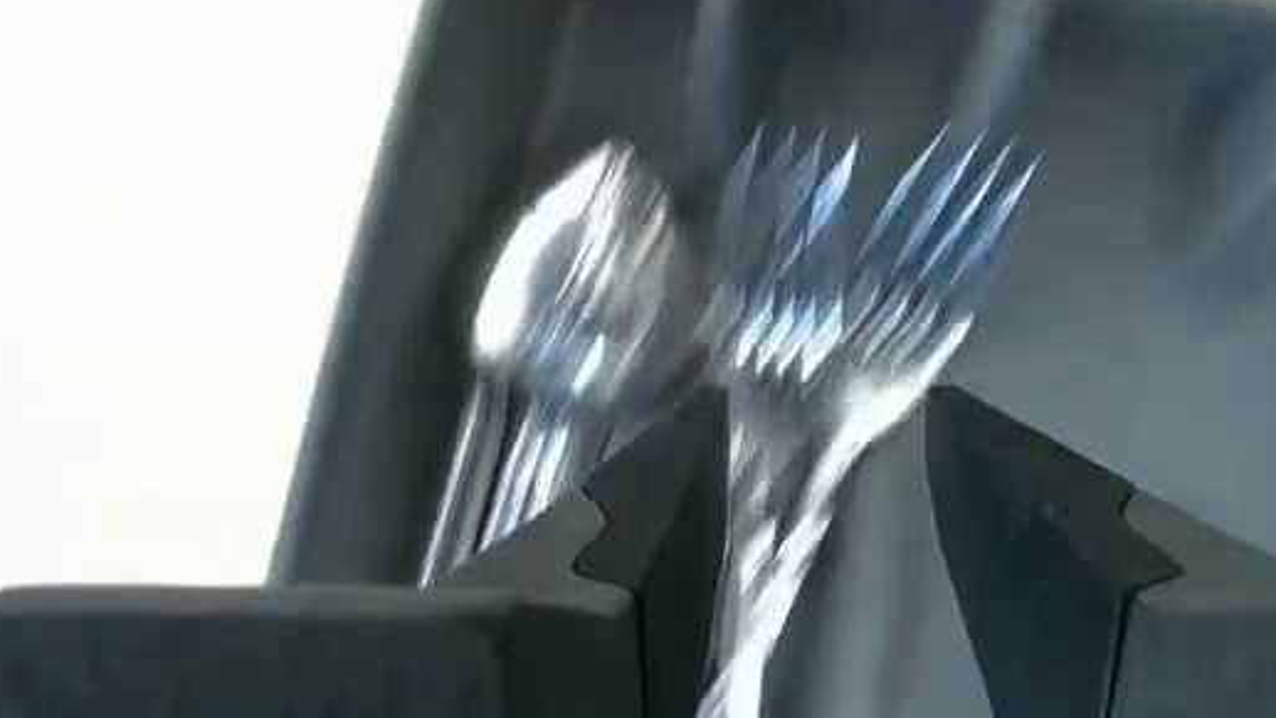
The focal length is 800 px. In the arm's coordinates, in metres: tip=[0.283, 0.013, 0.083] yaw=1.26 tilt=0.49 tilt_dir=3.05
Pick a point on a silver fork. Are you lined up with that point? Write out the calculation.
Silver fork: pixel (842, 334)
Where the gripper would land: (842, 404)
Offset right in the image ≈ 0.001 m
Offset up in the image ≈ 0.017 m
Image right, in the arm's axes = (cos(yaw), sin(yaw)) = (cos(1.26), sin(1.26)) = (0.306, 0.952)
Image up, in the arm's axes = (-sin(yaw), cos(yaw)) = (-0.952, 0.306)
Move = offset right · image right + offset up · image up = 0.001 · (0.306, 0.952) + 0.017 · (-0.952, 0.306) = (-0.016, 0.006) m
Goal = tip + move = (0.283, 0.013) + (-0.016, 0.006) = (0.267, 0.019) m
Distance to move = √((-0.016)² + 0.006²) = 0.017 m
Lined up (within 0.02 m)? 0.017 < 0.02, so yes
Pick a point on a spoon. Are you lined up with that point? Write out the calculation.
Spoon: pixel (591, 297)
Where the gripper would land: (842, 404)
Offset right in the image ≈ -0.058 m
Offset up in the image ≈ 0.026 m
Image right, in the arm's axes = (cos(yaw), sin(yaw)) = (cos(1.26), sin(1.26)) = (0.306, 0.952)
Image up, in the arm's axes = (-sin(yaw), cos(yaw)) = (-0.952, 0.306)
Move = offset right · image right + offset up · image up = -0.058 · (0.306, 0.952) + 0.026 · (-0.952, 0.306) = (-0.042, -0.047) m
Goal = tip + move = (0.283, 0.013) + (-0.042, -0.047) = (0.241, -0.034) m
Distance to move = √((-0.042)² + (-0.047)²) = 0.063 m
Lined up (within 0.02 m)? 0.063 ≥ 0.02, so no
